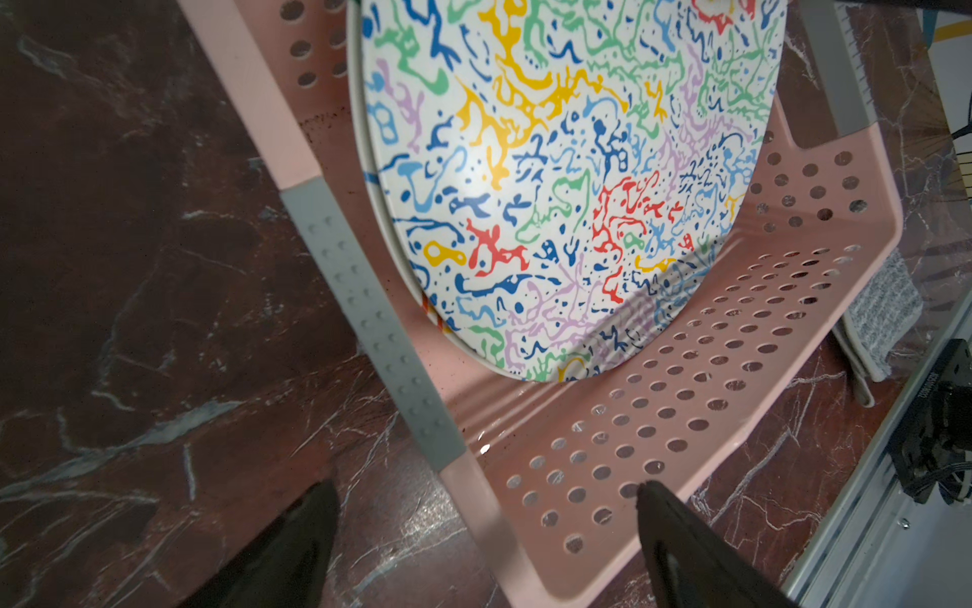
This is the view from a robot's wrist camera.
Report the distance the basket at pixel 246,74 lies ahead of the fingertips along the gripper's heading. Approx. 0.034 metres.
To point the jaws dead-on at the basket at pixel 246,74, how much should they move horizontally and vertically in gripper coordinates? Move the gripper 0.057 metres to the left and 0.097 metres up.
